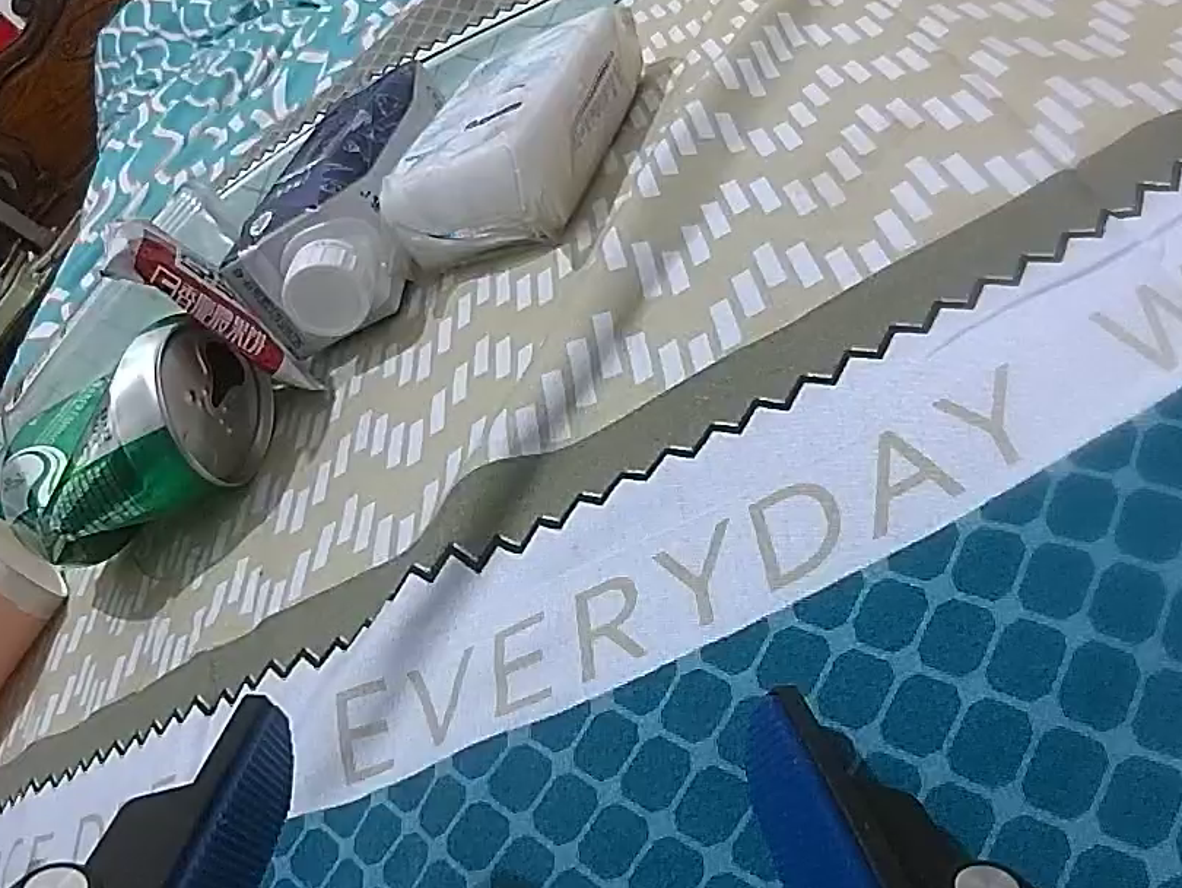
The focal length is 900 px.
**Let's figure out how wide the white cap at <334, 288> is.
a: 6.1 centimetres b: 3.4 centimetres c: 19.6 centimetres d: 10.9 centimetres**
b

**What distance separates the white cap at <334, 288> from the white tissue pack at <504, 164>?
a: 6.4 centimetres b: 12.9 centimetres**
a

